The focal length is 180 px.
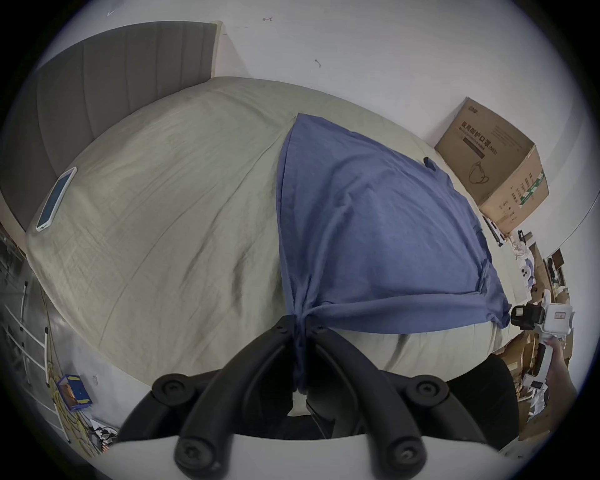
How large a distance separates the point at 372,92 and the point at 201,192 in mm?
1087

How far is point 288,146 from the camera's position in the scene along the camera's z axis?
11.08 inches

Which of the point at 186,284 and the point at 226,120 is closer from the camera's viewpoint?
the point at 186,284

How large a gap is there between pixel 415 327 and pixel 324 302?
0.424 ft

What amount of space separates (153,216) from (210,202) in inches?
2.92

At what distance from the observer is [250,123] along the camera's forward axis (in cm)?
31.9

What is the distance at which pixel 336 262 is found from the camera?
0.18 m

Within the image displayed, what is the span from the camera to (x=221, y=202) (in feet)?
0.64

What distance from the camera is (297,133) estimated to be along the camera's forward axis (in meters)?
0.32

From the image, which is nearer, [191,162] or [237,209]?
[237,209]

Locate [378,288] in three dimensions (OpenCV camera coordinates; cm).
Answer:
(8.6, 5.2, 17.8)

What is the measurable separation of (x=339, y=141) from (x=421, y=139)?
37.73 inches

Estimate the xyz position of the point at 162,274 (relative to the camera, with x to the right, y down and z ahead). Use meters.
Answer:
(-0.133, 0.033, 0.136)

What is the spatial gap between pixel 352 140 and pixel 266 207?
0.968ft

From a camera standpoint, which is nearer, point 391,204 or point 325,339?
point 325,339

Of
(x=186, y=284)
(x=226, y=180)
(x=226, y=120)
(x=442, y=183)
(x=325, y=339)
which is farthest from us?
(x=442, y=183)

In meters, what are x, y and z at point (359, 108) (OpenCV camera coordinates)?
(0.311, -0.695, 0.727)

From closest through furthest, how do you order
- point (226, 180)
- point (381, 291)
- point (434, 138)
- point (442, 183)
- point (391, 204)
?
point (381, 291) → point (226, 180) → point (391, 204) → point (442, 183) → point (434, 138)

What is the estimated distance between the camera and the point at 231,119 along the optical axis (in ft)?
1.04

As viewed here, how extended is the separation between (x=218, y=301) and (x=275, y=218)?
108mm

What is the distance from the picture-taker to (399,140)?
0.56m

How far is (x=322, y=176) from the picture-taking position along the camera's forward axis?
0.25m

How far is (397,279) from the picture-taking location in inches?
7.54
